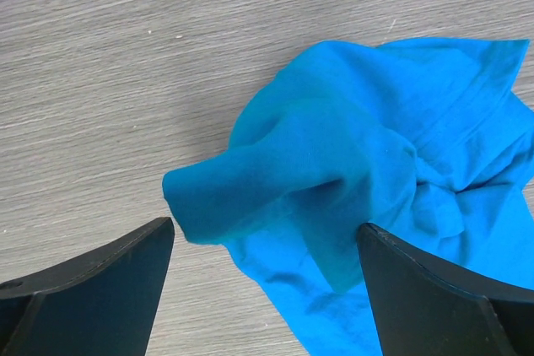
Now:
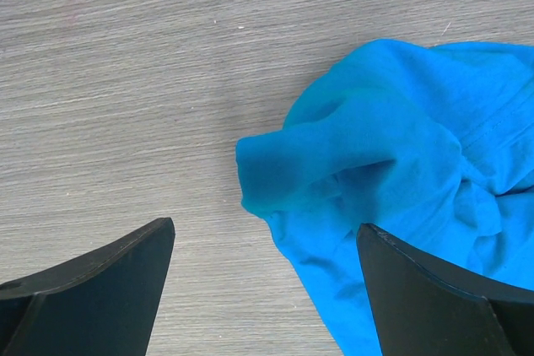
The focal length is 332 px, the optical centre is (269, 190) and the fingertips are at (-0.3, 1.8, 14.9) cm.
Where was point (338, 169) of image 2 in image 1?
[282, 193]
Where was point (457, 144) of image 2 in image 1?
[411, 148]
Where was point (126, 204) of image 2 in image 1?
[74, 236]
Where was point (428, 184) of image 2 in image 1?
[381, 198]
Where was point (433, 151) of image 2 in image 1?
[384, 161]
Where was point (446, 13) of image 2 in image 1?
[390, 9]
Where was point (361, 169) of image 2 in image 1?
[308, 190]
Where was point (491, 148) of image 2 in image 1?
[446, 146]
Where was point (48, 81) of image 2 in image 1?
out of view
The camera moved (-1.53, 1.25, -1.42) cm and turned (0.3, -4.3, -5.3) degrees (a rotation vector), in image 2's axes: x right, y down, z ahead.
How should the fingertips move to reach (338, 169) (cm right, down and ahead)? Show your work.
Match in image 1: (282, 193)
Lens distortion: small
With the camera's turn undone = (282, 193) rotated by (-0.3, 4.3, 5.3) degrees = (307, 197)
Shift in x = 307 - 338 = -31 px
Pixels from centre = 307 - 269 = 38 px
Depth = (focal length * move right - pixels from centre * move ahead) / shift = (332 * (-1.53) - 38 * (-1.42)) / (-31) = (-507.96 - (-53.96)) / (-31) = -454 / (-31) = 14.6 cm
Right of the camera = (x - centre x) * depth / focal length = (338 - 269) * 14.6 / 332 = 3.0 cm
Down from the camera = (y - centre y) * depth / focal length = (169 - 190) * 14.6 / 332 = -0.9 cm
From the fingertips = (right, down, depth) - fingertips = (3.0, -0.9, 14.6) - (-0.3, 1.8, 14.9) = (3.3, -2.7, -0.3) cm
Would the fingertips close on that exact spot? no
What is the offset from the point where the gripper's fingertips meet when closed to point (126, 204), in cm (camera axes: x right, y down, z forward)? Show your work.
Match in image 1: (74, 236)
Lens distortion: small, but the shift is too small to rely on once the turn is undone
Estimated depth ~ 29.2 cm
Right of the camera = (x - centre x) * depth / focal length = (126 - 269) * 29.2 / 332 = -12.6 cm
Down from the camera = (y - centre y) * depth / focal length = (204 - 190) * 29.2 / 332 = 1.2 cm
From the fingertips = (right, down, depth) - fingertips = (-12.6, 1.2, 29.2) - (-0.3, 1.8, 14.9) = (-12.3, -0.6, 14.3) cm
Would the fingertips close on that exact spot? no
